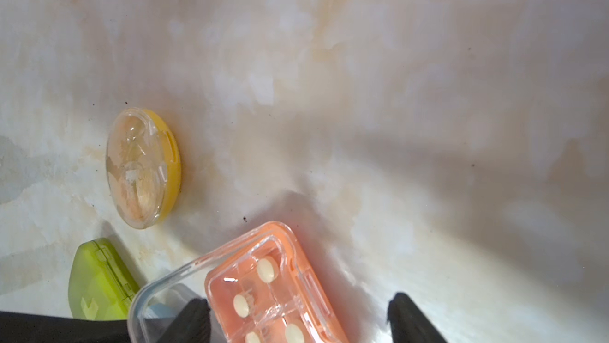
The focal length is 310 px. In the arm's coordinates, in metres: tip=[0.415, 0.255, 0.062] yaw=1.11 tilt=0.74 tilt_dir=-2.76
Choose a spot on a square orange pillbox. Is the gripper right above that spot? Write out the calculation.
Square orange pillbox: pixel (268, 301)
Where the gripper would land: (366, 267)
Gap right in the image ≈ -0.044 m
Gap up in the image ≈ -0.021 m
Image right, in the arm's axes = (cos(yaw), sin(yaw)) = (cos(1.11), sin(1.11)) = (0.445, 0.896)
Image up, in the arm's axes = (-sin(yaw), cos(yaw)) = (-0.896, 0.445)
Move = gap right × image right + gap up × image up = -0.044 × (0.445, 0.896) + (-0.021) × (-0.896, 0.445) = (-0.001, -0.049) m
Target = tip + move = (0.415, 0.255) + (-0.001, -0.049) = (0.414, 0.206) m
Distance to move = √((-0.001)² + (-0.049)²) = 0.049 m
Lined up (within 0.02 m)? 0.049 ≥ 0.02, so no
